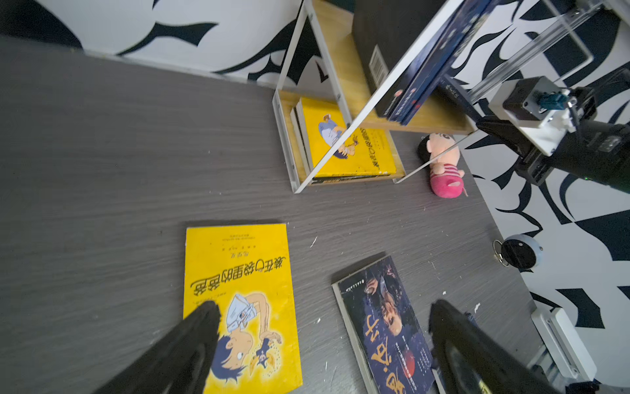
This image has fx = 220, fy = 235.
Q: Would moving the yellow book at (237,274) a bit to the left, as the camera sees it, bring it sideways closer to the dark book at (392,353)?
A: no
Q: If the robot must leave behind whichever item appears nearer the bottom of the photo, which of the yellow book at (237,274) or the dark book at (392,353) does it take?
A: the yellow book
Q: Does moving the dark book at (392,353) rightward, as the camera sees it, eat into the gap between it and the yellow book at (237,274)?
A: no
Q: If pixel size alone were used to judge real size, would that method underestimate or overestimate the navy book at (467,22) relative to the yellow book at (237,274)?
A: overestimate
